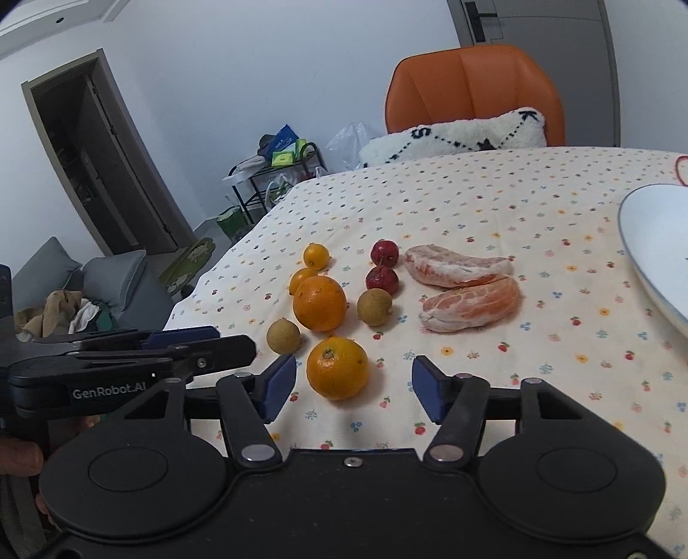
Would you say the spot at (353, 427) sits under 1ft away from the camera?
yes
In terms of distance to the camera, which is greater: the spot at (142, 221) or the spot at (569, 338)?
the spot at (142, 221)
What distance is there between the spot at (142, 221) and the spot at (105, 175) (feet)?
~2.1ft
How far is it from the spot at (106, 209) over to the spot at (312, 187) (feet)?
~11.5ft
Camera distance of the spot at (312, 187) (feet)?
~1.7ft
what is distance of the spot at (105, 175) to the camera
Measure in feet.
~7.6ft
Quick one: depth of the spot at (202, 272) (feet)?
~7.0ft
What's the camera depth reading for the spot at (106, 209) (feet)?
~8.8ft
